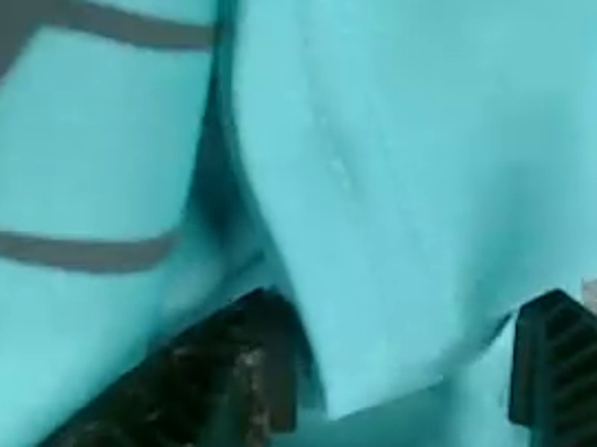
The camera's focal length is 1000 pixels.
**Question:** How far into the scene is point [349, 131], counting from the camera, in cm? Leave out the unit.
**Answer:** 12.1

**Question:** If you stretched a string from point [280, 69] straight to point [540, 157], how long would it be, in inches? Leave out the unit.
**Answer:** 1.5

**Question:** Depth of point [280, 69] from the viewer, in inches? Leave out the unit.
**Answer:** 4.5

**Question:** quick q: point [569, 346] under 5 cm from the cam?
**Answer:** No

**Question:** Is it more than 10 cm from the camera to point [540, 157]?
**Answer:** Yes

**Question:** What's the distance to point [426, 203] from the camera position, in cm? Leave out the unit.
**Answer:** 12.8

